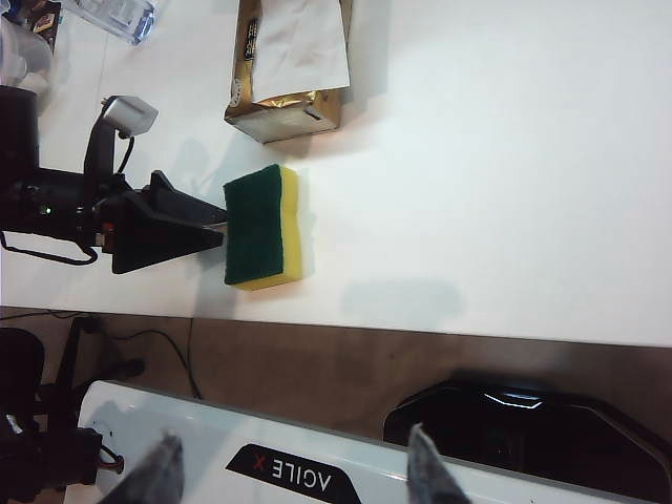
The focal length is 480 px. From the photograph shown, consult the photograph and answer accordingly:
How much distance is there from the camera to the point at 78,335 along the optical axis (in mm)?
2107

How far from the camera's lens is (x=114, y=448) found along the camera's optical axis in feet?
1.776

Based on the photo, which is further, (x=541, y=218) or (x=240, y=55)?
(x=240, y=55)

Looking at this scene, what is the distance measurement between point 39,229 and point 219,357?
1.263m

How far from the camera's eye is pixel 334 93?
416 mm

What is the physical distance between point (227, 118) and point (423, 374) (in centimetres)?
89.0

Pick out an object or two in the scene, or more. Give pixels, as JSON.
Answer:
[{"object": "clear bottle", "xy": [119, 16]}]

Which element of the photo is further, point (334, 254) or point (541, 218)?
point (334, 254)

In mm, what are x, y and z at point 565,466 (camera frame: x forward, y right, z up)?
(856, 399, -386)

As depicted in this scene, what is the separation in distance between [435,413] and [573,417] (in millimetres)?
279

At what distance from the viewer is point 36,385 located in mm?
1759

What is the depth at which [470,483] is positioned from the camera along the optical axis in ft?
1.060

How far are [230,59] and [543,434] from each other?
2.719 feet

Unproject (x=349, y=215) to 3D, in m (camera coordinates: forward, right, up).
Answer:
(0.410, 0.006, 0.030)

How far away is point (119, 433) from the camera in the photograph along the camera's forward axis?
542mm

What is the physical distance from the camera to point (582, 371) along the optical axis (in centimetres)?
96.2

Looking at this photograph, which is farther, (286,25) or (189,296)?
(189,296)

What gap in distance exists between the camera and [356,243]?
0.401 m
